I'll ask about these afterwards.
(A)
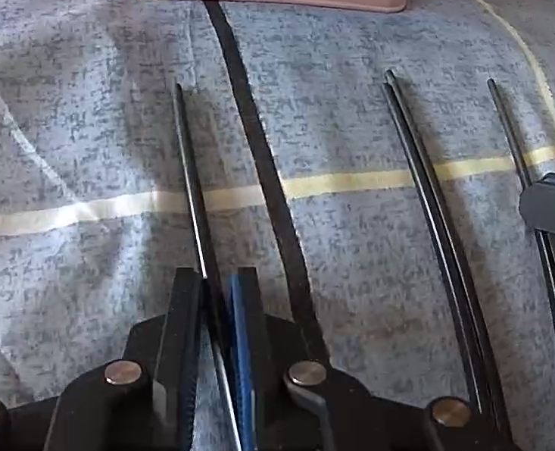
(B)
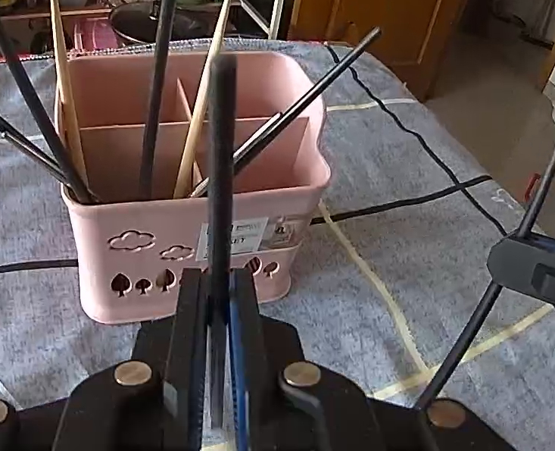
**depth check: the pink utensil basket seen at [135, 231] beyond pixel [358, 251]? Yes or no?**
No.

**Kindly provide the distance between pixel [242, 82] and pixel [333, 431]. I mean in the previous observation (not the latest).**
About 131 millimetres apart.

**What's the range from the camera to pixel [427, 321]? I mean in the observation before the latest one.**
Estimated at 147 millimetres.

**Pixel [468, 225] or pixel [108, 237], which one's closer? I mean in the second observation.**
Pretty sure it's pixel [108, 237].

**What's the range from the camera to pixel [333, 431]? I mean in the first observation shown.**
I'd say 72 millimetres.

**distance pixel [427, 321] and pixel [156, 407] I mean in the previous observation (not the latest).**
That's roughly 99 millimetres.

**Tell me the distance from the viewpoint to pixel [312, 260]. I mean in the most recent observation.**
It's about 363 millimetres away.

